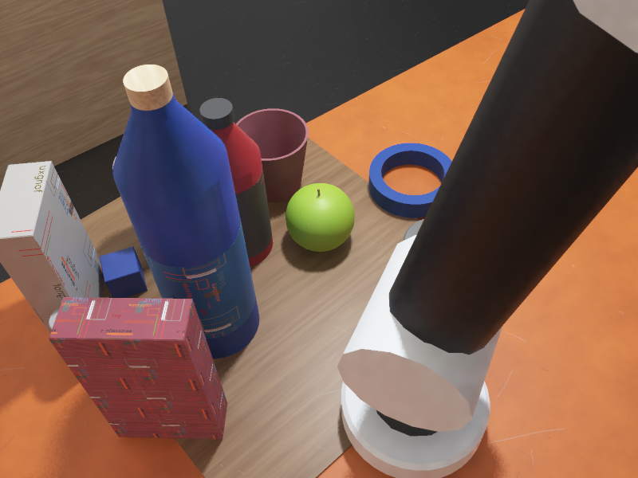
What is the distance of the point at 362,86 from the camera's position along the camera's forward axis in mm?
2246

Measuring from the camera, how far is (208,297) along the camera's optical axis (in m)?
0.56

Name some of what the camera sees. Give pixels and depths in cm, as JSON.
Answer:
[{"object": "box", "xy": [45, 240], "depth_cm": 55.3}]

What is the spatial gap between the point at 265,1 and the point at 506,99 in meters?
2.54

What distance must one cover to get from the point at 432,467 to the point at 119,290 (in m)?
0.37

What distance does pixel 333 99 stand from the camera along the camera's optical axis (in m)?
2.20

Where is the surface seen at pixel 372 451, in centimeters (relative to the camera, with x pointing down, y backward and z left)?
(18.2, -54.4, -4.5)

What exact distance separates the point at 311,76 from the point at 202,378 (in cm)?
192.1

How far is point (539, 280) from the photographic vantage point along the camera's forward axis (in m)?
0.37

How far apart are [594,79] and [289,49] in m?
2.27

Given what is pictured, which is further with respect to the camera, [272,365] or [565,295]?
[565,295]

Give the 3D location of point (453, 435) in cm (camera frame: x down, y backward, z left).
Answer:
(17.0, -54.8, -11.6)

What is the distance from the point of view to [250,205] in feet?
2.11

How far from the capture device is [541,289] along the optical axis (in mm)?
685

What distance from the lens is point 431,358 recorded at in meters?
0.42

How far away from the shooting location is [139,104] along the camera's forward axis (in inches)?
16.87

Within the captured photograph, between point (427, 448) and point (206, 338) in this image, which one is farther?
point (206, 338)

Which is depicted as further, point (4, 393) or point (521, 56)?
point (4, 393)
